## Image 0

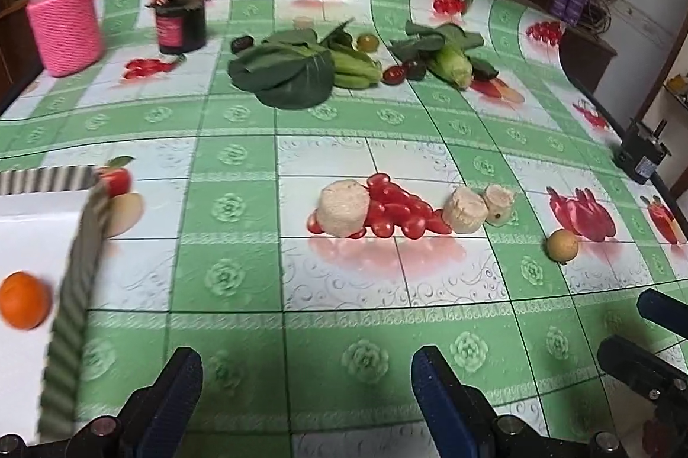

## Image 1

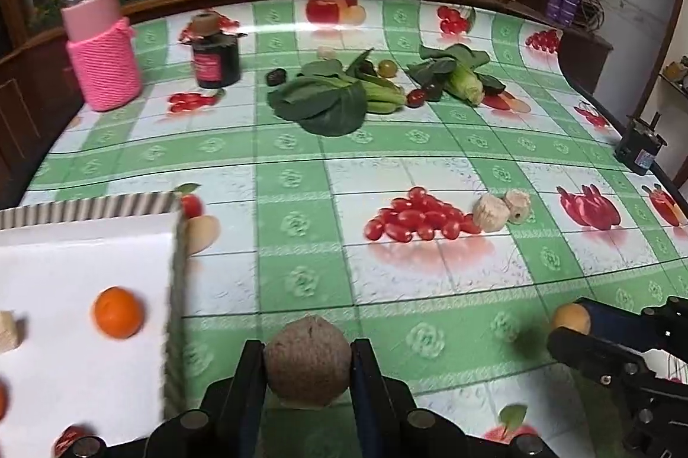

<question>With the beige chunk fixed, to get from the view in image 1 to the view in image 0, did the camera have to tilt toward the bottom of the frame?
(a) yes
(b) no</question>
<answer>(a) yes</answer>
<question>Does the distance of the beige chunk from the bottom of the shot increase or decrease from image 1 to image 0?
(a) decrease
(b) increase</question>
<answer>(b) increase</answer>
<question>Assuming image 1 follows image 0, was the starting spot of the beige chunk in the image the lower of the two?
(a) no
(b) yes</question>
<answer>(a) no</answer>
